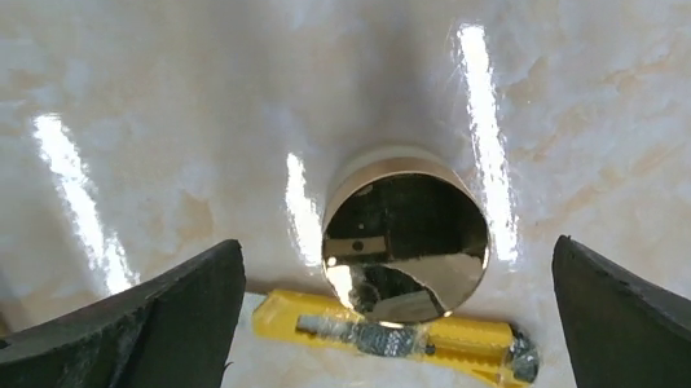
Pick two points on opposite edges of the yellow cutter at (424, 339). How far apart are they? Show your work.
Physical size ~ 12.4 cm
Edge pixels: (263, 302), (537, 365)
Apparent size = sqrt((537 - 263)**2 + (365 - 302)**2) = 281 px
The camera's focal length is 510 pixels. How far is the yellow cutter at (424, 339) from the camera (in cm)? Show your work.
Depth = focal length * physical size / apparent size = 510 * 12.4 / 281 = 22.5 cm
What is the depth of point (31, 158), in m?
0.185
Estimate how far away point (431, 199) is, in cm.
15.9
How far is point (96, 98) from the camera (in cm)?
18.2
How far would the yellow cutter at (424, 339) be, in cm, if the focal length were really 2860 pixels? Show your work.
Depth = focal length * physical size / apparent size = 2860 * 12.4 / 281 = 126.2 cm
